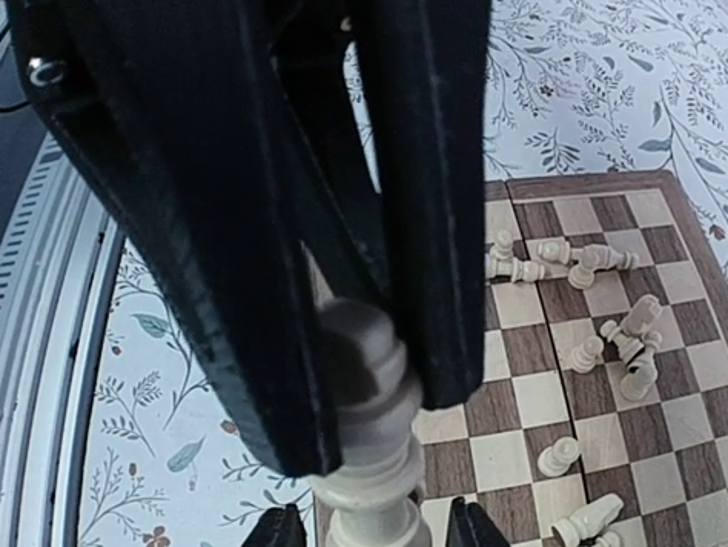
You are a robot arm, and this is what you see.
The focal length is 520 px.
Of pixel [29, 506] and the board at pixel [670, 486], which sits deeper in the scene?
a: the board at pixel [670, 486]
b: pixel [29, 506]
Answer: b: pixel [29, 506]
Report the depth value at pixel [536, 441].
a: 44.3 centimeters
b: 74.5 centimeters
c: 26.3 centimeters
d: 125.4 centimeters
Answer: c: 26.3 centimeters
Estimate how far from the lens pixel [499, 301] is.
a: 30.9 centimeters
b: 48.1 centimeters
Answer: a: 30.9 centimeters
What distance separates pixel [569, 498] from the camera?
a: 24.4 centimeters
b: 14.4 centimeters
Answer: a: 24.4 centimeters
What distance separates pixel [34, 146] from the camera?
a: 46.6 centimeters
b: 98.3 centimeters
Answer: a: 46.6 centimeters
